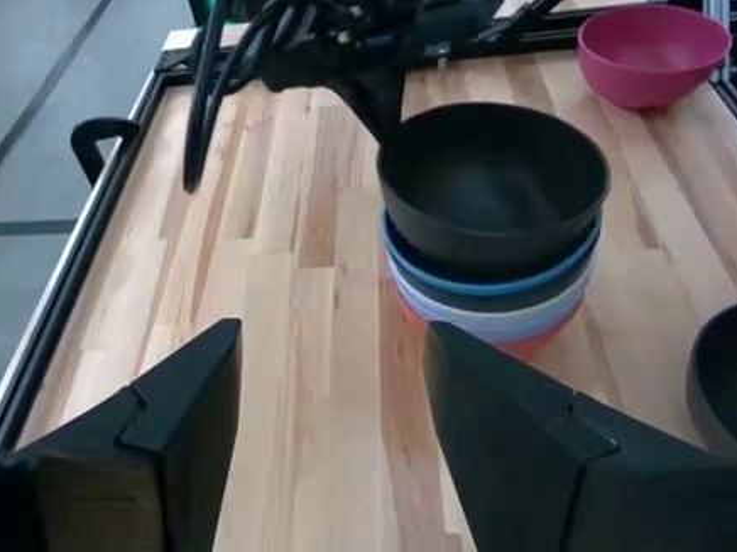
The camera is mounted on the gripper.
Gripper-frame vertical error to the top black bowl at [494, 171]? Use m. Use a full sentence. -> For the arm to point straight at the top black bowl at [494, 171], its up/down shift in the tool frame is 0.03 m down.
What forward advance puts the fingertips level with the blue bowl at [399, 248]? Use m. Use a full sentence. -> The fingertips would draw level with the blue bowl at [399, 248] after a forward move of 0.27 m.
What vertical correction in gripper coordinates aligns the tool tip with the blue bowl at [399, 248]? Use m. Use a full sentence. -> The up/down move of the end effector in its own frame that lines it up with the blue bowl at [399, 248] is 0.08 m down.
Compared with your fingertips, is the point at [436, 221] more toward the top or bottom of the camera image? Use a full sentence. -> The point at [436, 221] is closer to the top edge than the fingertips.
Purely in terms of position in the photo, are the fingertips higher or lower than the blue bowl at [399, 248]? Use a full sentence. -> The fingertips are lower in the photo.
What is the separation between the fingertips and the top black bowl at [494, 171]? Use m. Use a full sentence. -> Measured from the fingertips, the top black bowl at [494, 171] is 0.35 m away.
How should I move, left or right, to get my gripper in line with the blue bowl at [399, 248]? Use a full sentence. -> Relative to the gripper, the blue bowl at [399, 248] is on the right.
